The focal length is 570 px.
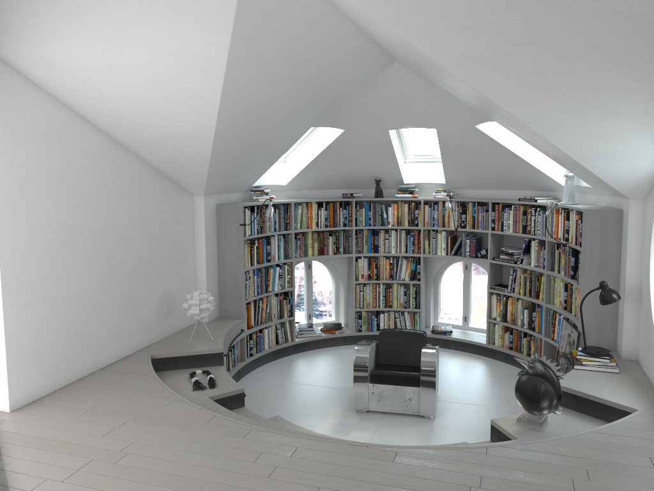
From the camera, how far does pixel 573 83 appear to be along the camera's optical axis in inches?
137

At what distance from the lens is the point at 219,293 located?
6.81 metres

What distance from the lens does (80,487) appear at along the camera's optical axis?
317 centimetres

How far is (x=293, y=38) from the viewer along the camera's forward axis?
3.95 meters

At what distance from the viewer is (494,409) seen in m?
5.79

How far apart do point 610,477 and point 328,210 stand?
5034 mm

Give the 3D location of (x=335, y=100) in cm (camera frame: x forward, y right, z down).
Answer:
(591, 9, -133)

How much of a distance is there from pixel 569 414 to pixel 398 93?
3637 millimetres

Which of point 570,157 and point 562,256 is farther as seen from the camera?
point 562,256

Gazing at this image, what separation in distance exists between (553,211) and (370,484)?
4246 mm

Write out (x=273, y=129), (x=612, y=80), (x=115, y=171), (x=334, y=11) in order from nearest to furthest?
(x=612, y=80)
(x=334, y=11)
(x=115, y=171)
(x=273, y=129)

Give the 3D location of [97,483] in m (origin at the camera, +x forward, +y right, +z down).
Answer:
(3.22, -1.30, 1.44)

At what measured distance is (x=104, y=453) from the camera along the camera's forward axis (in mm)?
3549

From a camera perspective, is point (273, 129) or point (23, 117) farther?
point (273, 129)

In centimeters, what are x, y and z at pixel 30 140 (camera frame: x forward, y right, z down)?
(428, -224, -66)

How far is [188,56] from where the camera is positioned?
3.70 m

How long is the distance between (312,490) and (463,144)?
4.71 m

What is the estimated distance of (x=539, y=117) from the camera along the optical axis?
3.90 meters

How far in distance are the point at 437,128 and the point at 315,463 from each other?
173 inches

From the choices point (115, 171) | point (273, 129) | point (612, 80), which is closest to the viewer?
point (612, 80)

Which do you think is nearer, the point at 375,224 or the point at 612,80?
the point at 612,80

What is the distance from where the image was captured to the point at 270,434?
12.4 ft

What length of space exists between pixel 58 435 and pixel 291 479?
1.69 metres
